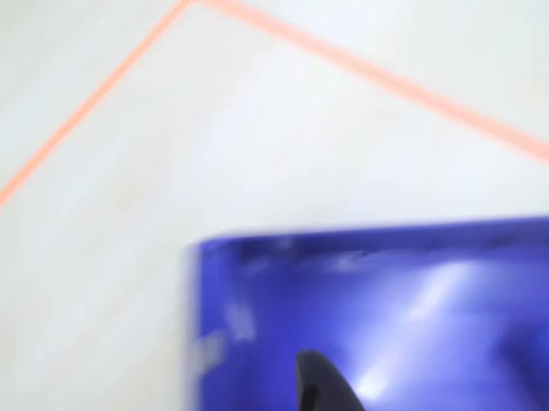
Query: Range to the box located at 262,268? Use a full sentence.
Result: The box located at 262,268 sits 28.0 centimeters from the camera.
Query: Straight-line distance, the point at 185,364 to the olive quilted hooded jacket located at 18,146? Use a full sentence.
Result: No olive quilted hooded jacket in view, so I can't say.
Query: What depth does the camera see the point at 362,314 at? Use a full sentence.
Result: From the lens, the point at 362,314 is about 26.0 centimeters away.
